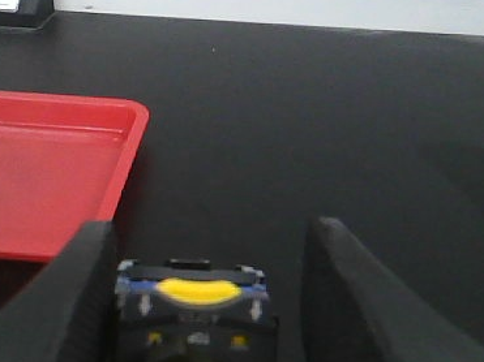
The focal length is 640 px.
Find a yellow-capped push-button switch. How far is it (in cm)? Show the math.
Location: (200, 293)
Opposite edges: (158, 289), (240, 294)
Apparent size = √((240 - 158)² + (294 - 289)²) = 82 px
Actual size ≈ 1.5 cm
Distance = focal length · actual size / apparent size = 640 · 1.5 / 82 = 11.7 cm
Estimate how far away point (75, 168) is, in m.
0.665
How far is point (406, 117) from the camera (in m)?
0.789
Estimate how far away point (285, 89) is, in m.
0.848
